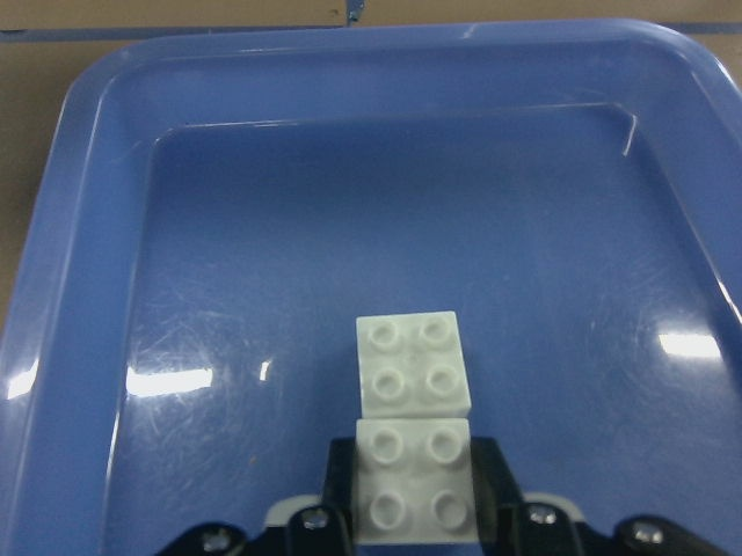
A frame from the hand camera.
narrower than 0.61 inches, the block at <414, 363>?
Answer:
No.
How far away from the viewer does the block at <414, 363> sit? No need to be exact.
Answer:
About 6 inches.
